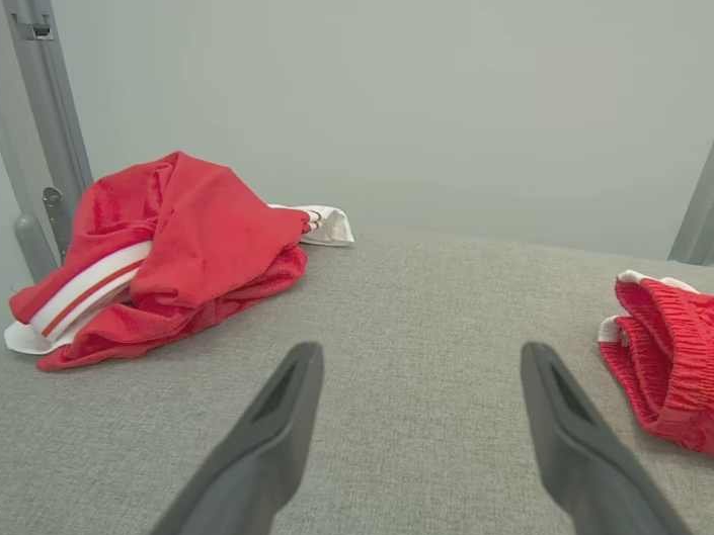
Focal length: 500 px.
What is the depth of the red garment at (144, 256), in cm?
31.0
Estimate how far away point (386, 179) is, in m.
0.776
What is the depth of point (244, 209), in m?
0.354
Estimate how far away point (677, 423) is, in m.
0.235
